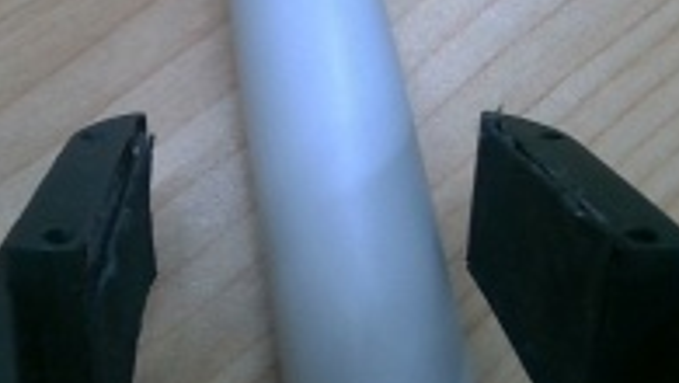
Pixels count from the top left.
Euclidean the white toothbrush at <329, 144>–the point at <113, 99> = 1.9 inches.
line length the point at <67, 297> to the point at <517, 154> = 2.0 inches.
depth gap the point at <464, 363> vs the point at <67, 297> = 0.9 inches.
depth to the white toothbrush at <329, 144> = 3.6 inches.
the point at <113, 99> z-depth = 4.8 inches.
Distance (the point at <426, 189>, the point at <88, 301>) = 1.7 inches.
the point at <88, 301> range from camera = 2.7 inches.
